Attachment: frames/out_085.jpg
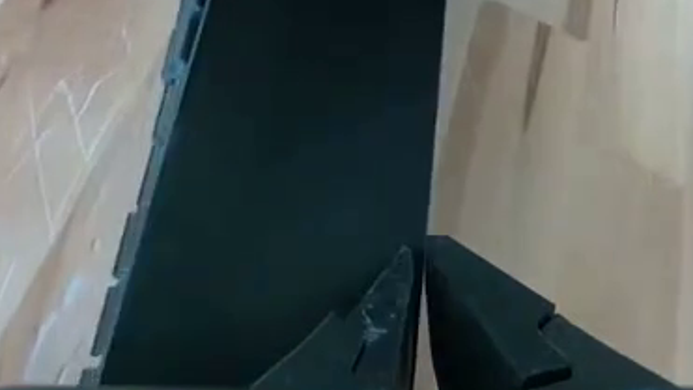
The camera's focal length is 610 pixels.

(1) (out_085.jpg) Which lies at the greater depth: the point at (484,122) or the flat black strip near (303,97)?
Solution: the point at (484,122)
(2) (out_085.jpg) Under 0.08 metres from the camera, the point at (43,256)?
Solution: no
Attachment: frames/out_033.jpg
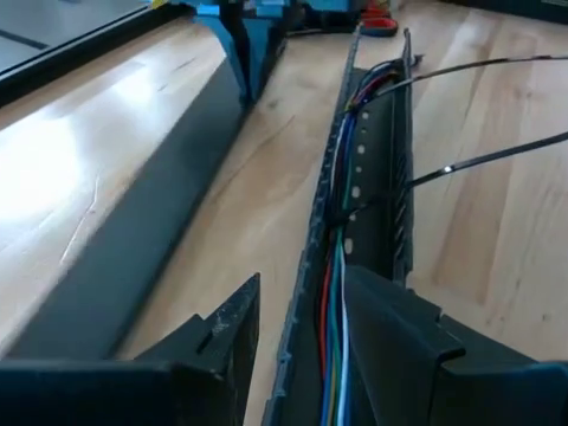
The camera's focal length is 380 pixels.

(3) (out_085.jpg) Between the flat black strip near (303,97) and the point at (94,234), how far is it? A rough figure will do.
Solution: roughly 0.07 metres
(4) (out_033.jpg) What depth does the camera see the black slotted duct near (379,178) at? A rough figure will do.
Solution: roughly 0.28 metres
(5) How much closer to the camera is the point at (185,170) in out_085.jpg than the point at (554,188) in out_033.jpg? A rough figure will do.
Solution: 0.19 metres
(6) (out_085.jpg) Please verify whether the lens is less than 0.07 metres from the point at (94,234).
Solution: no
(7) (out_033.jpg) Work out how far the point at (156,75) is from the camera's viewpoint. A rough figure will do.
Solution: roughly 0.38 metres
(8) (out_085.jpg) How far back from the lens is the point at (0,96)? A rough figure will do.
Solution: roughly 0.16 metres
